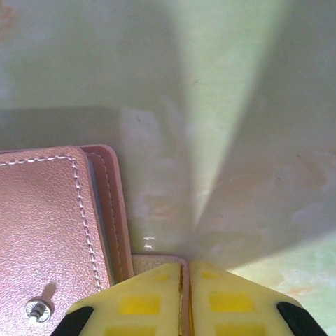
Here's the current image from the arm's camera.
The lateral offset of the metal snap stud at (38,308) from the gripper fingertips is 1.9 inches to the left.
